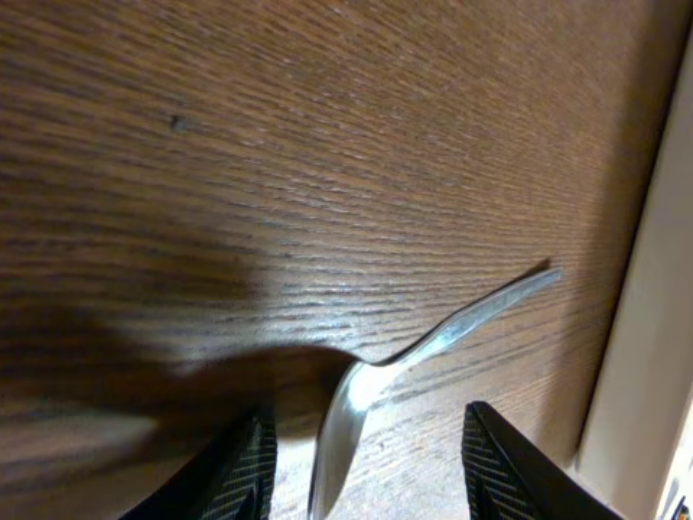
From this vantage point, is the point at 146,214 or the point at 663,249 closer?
the point at 146,214

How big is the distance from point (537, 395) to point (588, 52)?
142 mm

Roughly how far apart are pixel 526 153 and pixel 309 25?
0.295 feet

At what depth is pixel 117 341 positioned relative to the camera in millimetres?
75

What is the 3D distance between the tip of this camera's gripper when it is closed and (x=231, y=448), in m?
0.031

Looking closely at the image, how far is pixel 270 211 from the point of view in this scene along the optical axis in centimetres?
8.8

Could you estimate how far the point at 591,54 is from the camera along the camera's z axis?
0.161 m

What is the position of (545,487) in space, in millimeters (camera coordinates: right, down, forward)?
(26, 30, 59)

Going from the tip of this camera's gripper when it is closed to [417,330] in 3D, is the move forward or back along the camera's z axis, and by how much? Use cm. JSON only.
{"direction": "forward", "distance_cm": 3.4}

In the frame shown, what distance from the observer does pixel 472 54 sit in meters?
0.116

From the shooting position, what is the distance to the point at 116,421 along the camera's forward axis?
7.8 centimetres

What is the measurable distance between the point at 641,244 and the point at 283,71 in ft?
0.748

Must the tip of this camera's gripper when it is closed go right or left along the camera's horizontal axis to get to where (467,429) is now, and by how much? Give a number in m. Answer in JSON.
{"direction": "right", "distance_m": 0.019}

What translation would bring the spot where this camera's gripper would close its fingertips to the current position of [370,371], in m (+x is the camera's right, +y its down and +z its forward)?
(0.002, -0.006, 0.024)

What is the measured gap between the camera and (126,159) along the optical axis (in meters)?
0.069

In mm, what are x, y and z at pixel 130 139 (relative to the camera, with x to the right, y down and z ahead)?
(-31, -17, 69)

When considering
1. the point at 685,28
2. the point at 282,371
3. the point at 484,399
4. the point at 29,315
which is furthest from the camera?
the point at 685,28

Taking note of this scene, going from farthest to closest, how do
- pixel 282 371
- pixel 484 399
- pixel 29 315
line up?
pixel 484 399 > pixel 282 371 > pixel 29 315

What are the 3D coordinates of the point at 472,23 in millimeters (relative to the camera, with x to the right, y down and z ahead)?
(31, -58, 113)

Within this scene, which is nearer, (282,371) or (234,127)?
(234,127)

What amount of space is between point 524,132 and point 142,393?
0.411 ft

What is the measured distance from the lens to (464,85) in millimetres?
117

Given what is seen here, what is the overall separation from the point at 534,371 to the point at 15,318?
18.6cm

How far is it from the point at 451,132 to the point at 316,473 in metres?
0.091

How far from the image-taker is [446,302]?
0.446 feet

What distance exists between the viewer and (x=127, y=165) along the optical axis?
0.229 feet

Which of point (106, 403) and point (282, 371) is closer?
point (106, 403)
